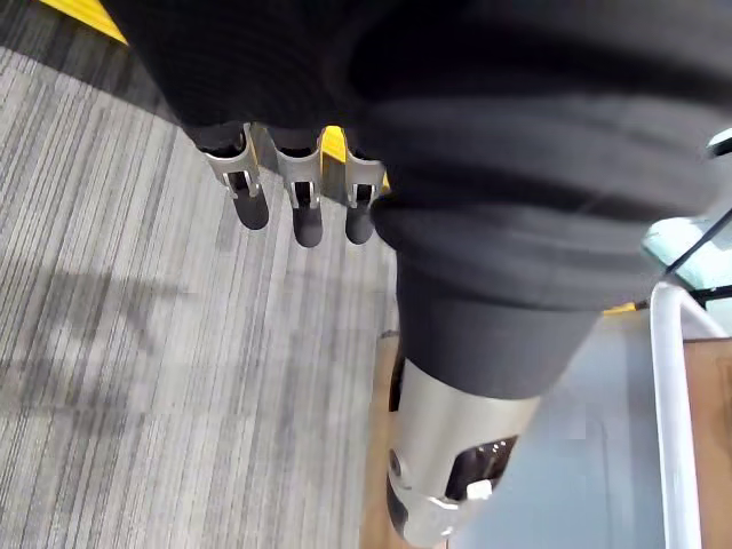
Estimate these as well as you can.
The spot at [407, 235] lies at roughly 2.2 inches from the camera.
Out of the spot at [711, 491] and the spot at [275, 378], closest to the camera is the spot at [711, 491].
Going straight from the spot at [711, 491] to the spot at [118, 448] covers 27.3 inches.
For the spot at [188, 350] versus the spot at [118, 448], the deeper object is the spot at [188, 350].
Seen from the camera, the spot at [249, 268] lies at a depth of 25.0 inches.
The distance between the lens and the spot at [509, 225] is 2.0 inches.
